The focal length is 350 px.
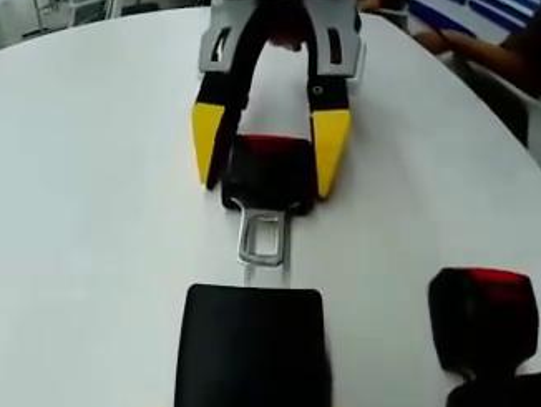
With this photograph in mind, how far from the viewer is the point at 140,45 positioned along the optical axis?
1.328 feet

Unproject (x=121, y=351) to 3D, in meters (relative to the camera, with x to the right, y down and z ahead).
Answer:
(-0.063, 0.062, 0.131)

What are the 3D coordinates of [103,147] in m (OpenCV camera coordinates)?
(-0.121, -0.044, 0.236)

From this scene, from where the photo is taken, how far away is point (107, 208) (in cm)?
19.1

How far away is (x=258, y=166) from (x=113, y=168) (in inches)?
4.06

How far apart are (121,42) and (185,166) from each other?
32.5 cm

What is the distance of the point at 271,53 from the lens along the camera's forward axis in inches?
14.60

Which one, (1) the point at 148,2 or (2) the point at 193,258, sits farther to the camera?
(1) the point at 148,2

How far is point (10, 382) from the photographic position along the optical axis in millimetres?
111

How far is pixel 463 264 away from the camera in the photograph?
17.2 centimetres

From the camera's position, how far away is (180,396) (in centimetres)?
8.8

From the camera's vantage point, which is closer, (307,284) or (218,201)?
(307,284)

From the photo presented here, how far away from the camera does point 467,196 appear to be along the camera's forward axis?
21.4 cm

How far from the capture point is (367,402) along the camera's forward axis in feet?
0.396

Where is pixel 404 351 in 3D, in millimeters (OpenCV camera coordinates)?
(60, 63, 137)

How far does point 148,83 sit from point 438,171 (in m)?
0.265

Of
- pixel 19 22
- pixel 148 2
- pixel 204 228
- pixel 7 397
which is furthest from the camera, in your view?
pixel 19 22

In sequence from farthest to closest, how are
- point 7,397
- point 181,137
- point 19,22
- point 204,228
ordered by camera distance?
point 19,22 → point 181,137 → point 204,228 → point 7,397

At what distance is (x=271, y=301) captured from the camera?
0.355ft

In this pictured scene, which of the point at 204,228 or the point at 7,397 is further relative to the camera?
the point at 204,228

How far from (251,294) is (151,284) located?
6.9 centimetres

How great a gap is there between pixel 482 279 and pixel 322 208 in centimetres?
9.6

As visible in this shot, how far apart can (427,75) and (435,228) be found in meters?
0.257
